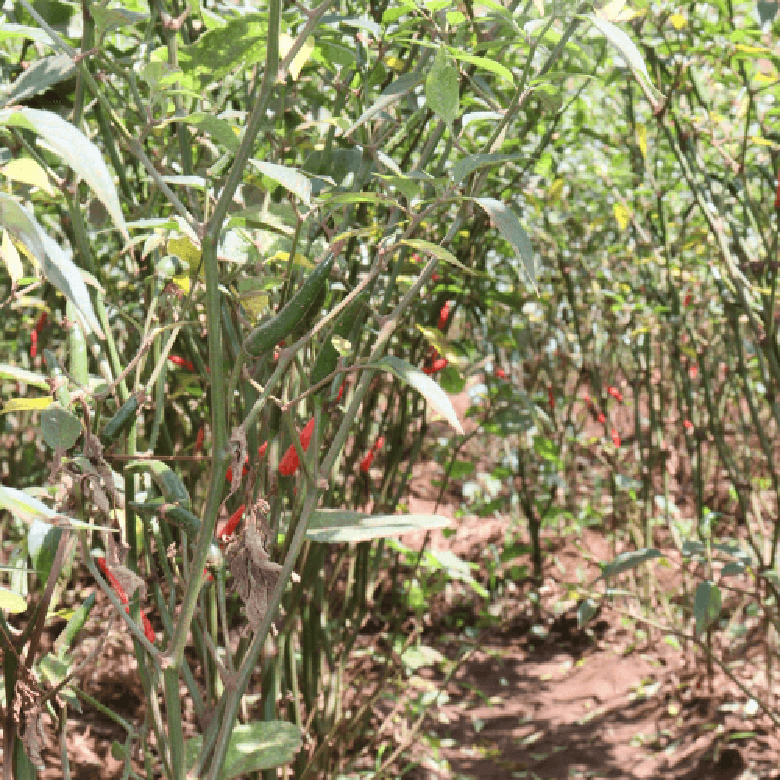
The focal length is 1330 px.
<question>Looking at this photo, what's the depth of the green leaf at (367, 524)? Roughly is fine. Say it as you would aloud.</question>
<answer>Seventy-five centimetres</answer>
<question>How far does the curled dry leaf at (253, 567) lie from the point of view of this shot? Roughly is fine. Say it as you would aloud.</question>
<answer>Sixty-eight centimetres</answer>
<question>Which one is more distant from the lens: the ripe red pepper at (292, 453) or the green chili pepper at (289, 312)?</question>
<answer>The ripe red pepper</answer>
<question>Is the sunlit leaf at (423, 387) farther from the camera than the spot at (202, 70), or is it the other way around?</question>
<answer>The spot at (202, 70)</answer>
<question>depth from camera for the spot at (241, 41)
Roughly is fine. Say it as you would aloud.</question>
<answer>Seventy-six centimetres</answer>
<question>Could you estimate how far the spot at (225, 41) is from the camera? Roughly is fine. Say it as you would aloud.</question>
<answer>Seventy-six centimetres</answer>
